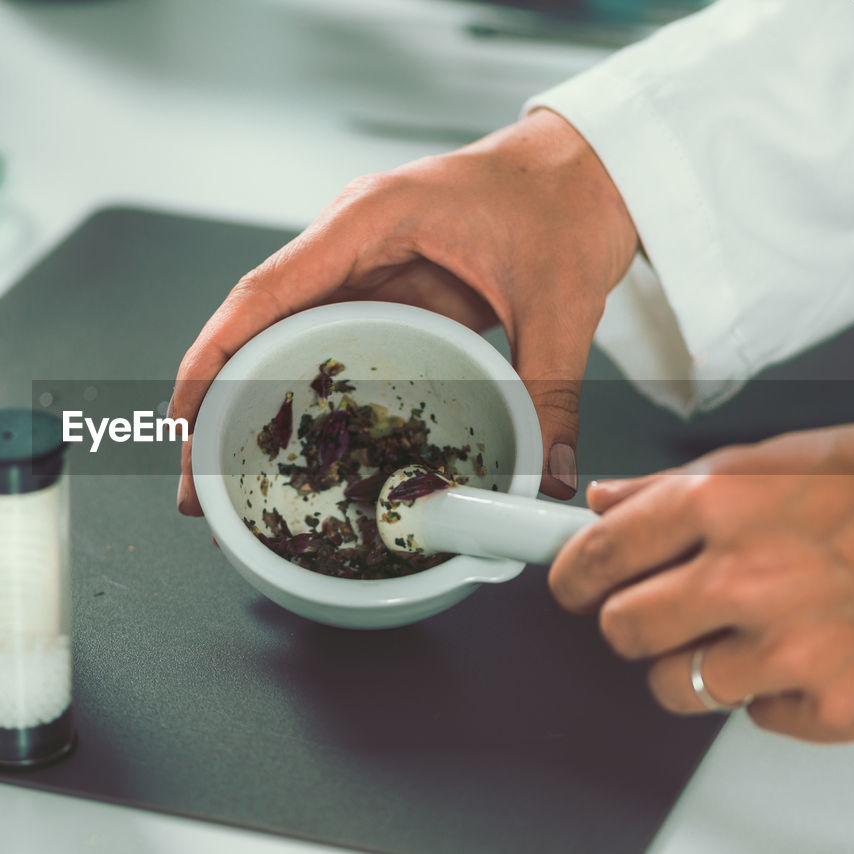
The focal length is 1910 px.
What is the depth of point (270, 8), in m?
1.149
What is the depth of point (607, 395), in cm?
74.2
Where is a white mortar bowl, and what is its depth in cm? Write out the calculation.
Position in the image: (383, 379)
Edge pixels: (211, 528), (511, 366)
Size in pixels = √((511 − 211)² + (528 − 366)²) = 341 px
Physical size ≈ 11.0 cm
Depth = focal length × physical size / size in pixels = 1910 × 11.0 / 341 = 61.6 cm
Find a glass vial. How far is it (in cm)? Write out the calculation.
Position in the image: (14, 589)
Edge pixels: (9, 410), (17, 766)
Size in pixels = √((17 − 9)² + (766 − 410)²) = 356 px
Physical size ≈ 9.7 cm
Depth = focal length × physical size / size in pixels = 1910 × 9.7 / 356 = 52.0 cm
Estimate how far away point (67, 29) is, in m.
1.103
